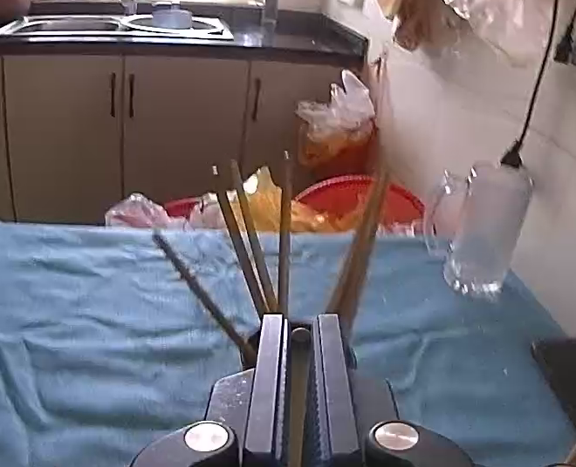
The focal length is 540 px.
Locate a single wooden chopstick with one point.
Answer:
[296,448]

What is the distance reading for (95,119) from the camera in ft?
4.870

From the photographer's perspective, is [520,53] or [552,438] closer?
[552,438]

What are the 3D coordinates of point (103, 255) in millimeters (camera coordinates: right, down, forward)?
(-218, 28, 611)

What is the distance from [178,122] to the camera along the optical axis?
5.047 ft

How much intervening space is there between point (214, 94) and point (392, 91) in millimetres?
517

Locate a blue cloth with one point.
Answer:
[62, 335]

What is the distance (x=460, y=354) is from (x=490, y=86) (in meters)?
0.582

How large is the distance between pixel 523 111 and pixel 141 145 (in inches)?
43.71

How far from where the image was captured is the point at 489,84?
92.4 cm

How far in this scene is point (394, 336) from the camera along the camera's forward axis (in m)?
0.555

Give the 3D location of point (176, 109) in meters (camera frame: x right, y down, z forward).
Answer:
(-0.327, -0.360, 1.516)

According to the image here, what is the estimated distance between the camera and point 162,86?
1.475 metres

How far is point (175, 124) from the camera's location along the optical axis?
1540 mm

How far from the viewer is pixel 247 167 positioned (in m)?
1.656

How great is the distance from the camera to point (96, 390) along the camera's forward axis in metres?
0.433

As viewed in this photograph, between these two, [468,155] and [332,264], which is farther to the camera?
[468,155]

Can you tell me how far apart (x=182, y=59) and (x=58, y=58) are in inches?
14.38

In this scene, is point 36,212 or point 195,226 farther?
point 36,212
